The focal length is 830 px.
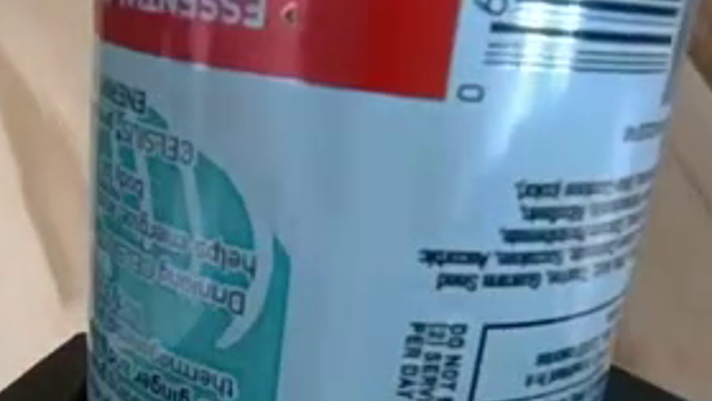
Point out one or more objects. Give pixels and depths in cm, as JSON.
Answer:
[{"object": "slim silver can", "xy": [371, 203], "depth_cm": 6.4}]

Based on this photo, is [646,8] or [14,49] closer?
[646,8]

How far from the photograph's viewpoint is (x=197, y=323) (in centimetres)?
6.9

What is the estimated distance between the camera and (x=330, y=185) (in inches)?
2.51

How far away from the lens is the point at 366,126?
0.063m

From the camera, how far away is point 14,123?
29.1 centimetres

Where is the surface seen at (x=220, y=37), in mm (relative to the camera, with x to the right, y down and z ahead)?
(-11, -13, 63)

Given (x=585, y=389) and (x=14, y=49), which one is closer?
(x=585, y=389)

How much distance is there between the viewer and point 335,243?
2.56 inches

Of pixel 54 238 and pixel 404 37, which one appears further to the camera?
pixel 54 238

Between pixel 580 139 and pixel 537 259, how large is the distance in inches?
0.40

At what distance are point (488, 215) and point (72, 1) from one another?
0.260 meters

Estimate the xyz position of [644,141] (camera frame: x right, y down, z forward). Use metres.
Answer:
(0.024, -0.005, 0.074)

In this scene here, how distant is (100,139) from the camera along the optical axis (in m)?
0.076

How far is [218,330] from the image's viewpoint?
6.8 cm

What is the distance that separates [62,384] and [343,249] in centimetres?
3.8

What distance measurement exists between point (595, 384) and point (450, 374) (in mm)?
20

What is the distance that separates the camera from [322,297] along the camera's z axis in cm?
6.6
